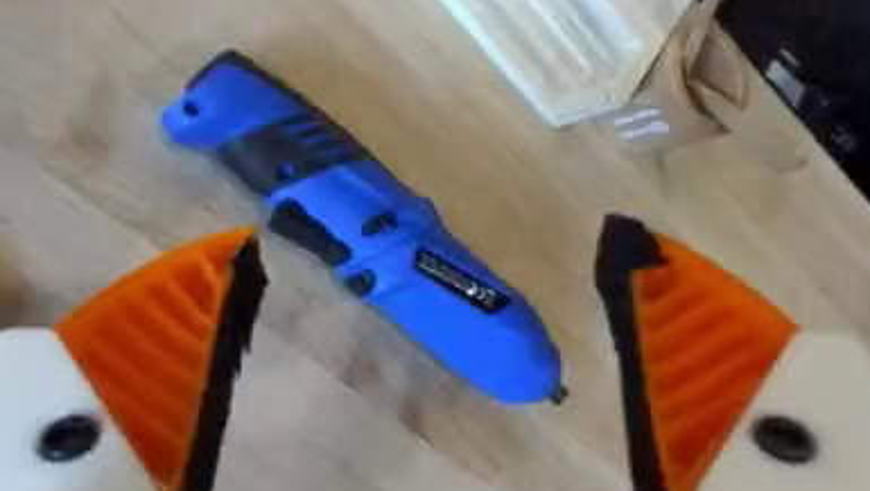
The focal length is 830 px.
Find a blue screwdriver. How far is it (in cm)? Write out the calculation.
Position in the image: (358, 259)
Edge pixels: (339, 282), (415, 192)
Span in the image = √((415 - 339)² + (282 - 192)²) = 118 px
Real span ≈ 5.0 cm
Distance = focal length × real span / span in the image = 830 × 5.0 / 118 = 35.2 cm
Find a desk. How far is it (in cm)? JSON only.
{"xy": [16, 132], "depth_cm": 31.7}
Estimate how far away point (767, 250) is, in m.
0.55
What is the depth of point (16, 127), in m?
0.32
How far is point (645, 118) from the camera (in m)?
0.45
